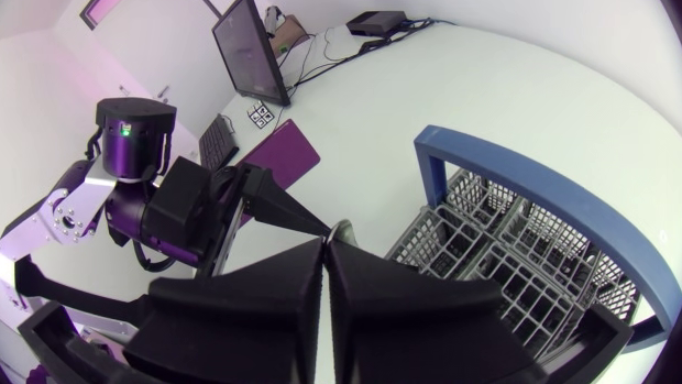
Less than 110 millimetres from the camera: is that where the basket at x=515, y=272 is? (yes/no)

no

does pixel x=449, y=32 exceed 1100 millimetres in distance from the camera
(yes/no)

no

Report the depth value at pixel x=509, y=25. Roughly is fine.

That's 408 millimetres.

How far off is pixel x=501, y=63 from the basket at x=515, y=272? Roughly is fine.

They're about 475 millimetres apart.

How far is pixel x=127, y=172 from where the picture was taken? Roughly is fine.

The depth is 143 millimetres.

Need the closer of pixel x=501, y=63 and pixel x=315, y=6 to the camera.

Pixel x=501, y=63 sits closer.

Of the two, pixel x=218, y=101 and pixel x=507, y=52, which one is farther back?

It's pixel x=218, y=101.

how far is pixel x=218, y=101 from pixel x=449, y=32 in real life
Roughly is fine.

Looks like 2112 millimetres.

